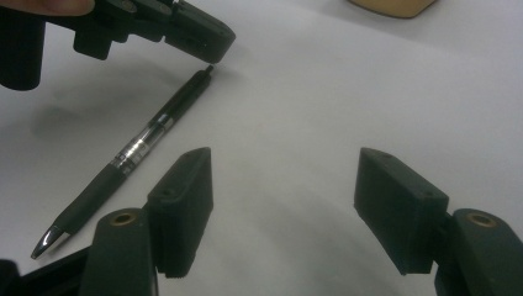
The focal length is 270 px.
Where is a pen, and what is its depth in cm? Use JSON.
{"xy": [75, 216], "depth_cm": 13.4}
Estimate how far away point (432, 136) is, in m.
0.142
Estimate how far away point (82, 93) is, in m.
0.207
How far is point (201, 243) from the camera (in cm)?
12.6
